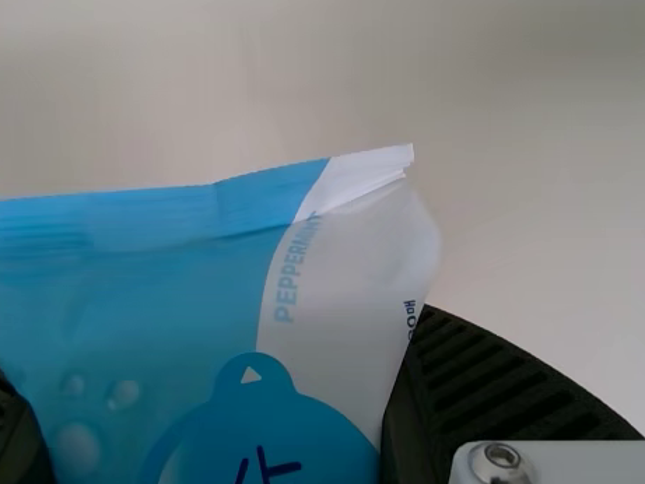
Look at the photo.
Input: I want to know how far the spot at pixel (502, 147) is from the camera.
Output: Looks like 31.1 cm.
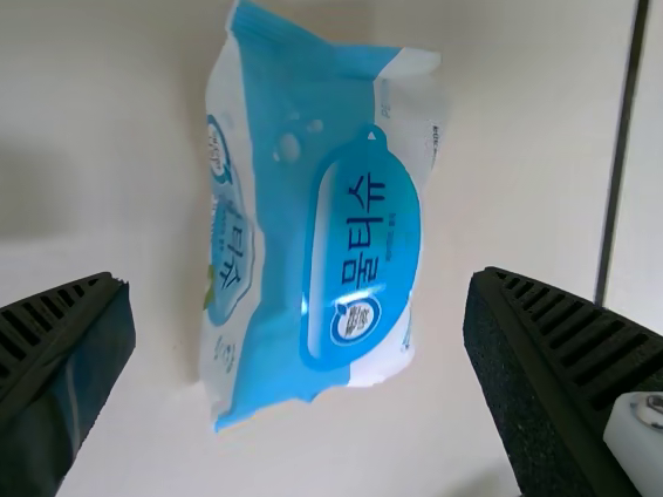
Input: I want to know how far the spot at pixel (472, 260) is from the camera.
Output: Looks like 24.6 cm.
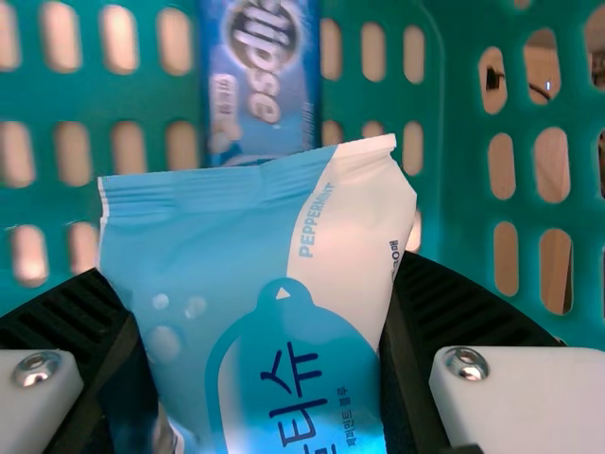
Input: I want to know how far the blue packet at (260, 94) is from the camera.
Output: Looks like 11.2 cm.
